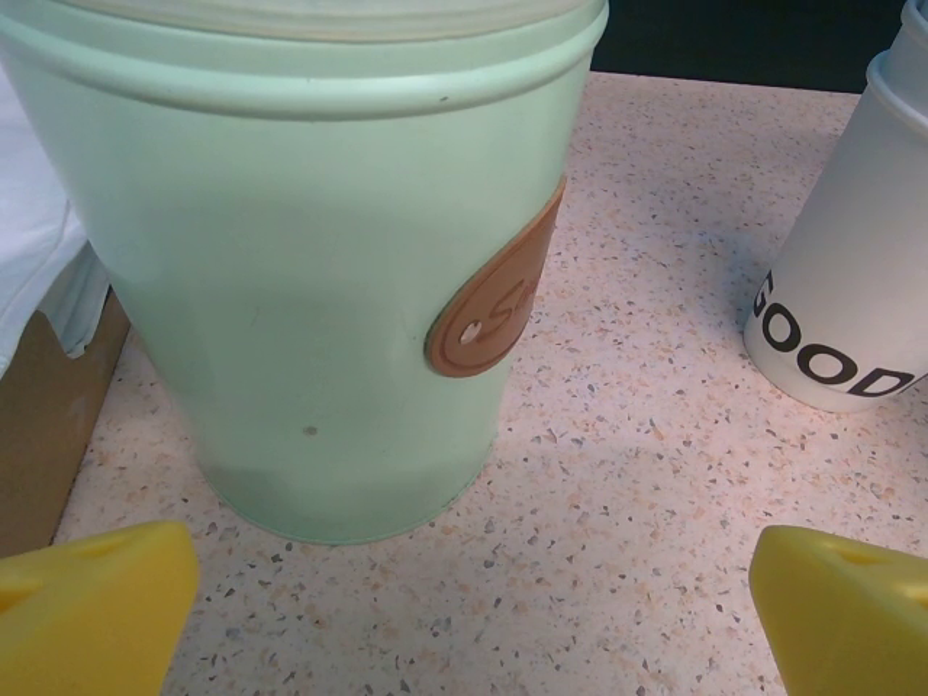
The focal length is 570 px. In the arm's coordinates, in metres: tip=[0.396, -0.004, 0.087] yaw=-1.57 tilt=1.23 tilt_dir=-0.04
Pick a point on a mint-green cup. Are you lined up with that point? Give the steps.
Mint-green cup: pixel (290, 290)
Spot straight below the gripper: (437, 673)
Gap right in the picture ~ -0.033 m
Gap up in the picture ~ 0.030 m
Picture right, in the arm's axes = (cos(yaw), sin(yaw)) = (cos(-1.57), sin(-1.57)) = (0.001, -1.000)
Picture up, in the arm's axes = (-sin(yaw), cos(yaw)) = (1.000, 0.001)
Move = gap right * picture right + gap up * picture up = -0.033 * (0.001, -1.000) + 0.030 * (1.000, 0.001) = (0.030, 0.033) m
Goal = tip + move = (0.396, -0.004) + (0.030, 0.033) = (0.426, 0.029) m
Length of the move = sqrt(0.030**2 + 0.033**2) = 0.045 m
Lined up (within 0.02 m)? 0.045 >= 0.02, so no
